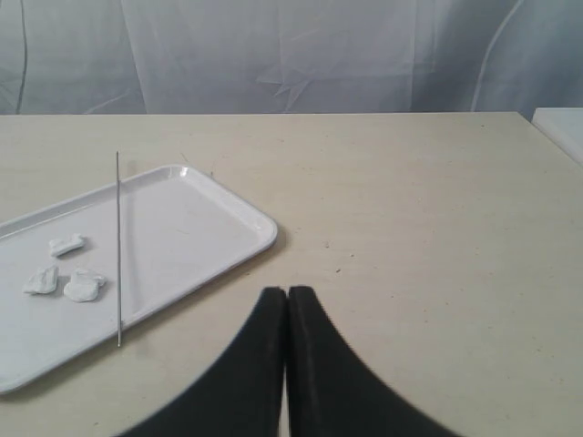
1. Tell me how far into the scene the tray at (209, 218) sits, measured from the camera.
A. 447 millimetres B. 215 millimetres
A. 447 millimetres
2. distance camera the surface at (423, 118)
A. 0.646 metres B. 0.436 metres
A. 0.646 metres
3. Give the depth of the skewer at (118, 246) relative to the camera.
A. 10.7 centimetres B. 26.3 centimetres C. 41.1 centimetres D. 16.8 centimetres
C. 41.1 centimetres
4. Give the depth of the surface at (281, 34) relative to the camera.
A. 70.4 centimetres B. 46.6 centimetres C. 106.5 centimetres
A. 70.4 centimetres
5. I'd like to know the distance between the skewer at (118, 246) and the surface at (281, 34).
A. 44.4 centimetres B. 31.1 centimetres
A. 44.4 centimetres
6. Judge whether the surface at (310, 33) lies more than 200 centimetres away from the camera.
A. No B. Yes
A. No
